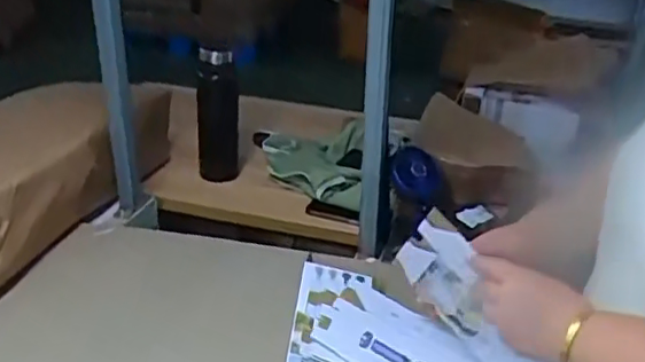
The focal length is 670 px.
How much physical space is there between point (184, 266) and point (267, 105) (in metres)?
0.638

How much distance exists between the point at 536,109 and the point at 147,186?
0.773 meters

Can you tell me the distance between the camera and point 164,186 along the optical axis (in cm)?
128.6

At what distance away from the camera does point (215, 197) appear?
127.5cm

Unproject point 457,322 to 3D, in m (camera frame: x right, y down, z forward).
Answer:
(0.161, 0.169, 0.798)

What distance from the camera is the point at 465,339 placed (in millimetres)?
800

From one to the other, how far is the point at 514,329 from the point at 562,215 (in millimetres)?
197

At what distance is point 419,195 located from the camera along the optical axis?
1.037 m

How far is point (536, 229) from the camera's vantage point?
785mm

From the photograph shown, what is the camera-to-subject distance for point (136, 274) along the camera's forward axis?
3.524 ft

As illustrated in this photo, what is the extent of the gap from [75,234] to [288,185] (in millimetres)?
402

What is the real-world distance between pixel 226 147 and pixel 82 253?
347mm

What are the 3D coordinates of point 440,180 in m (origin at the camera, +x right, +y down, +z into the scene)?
(0.182, -0.001, 1.037)

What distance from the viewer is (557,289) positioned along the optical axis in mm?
649

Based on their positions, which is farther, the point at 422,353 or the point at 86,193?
the point at 86,193

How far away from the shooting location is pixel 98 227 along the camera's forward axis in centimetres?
114.6

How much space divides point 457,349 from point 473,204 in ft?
1.064

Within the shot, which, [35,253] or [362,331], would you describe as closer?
[362,331]

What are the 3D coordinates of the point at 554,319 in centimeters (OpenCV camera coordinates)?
(22.2, 13.2, 63.7)

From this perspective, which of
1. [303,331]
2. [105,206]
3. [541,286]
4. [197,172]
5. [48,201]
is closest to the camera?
[541,286]

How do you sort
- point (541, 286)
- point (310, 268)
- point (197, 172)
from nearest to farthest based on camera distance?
point (541, 286) → point (310, 268) → point (197, 172)

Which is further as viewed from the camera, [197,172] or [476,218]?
[197,172]

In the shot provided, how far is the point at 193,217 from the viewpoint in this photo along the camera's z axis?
125.8 centimetres
